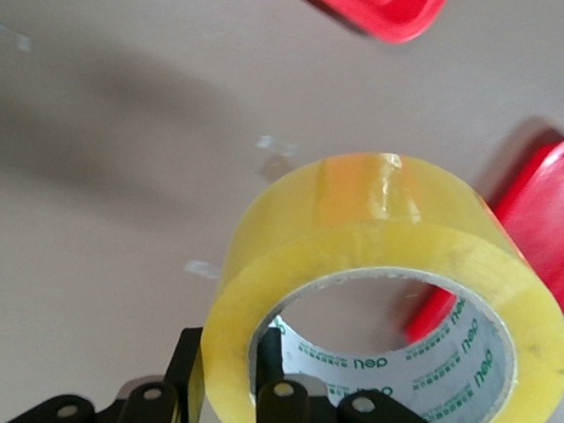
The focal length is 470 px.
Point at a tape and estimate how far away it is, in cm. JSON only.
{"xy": [366, 214], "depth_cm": 12.4}
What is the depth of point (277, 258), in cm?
12.8
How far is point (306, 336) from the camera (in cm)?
52.3
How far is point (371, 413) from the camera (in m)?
0.10
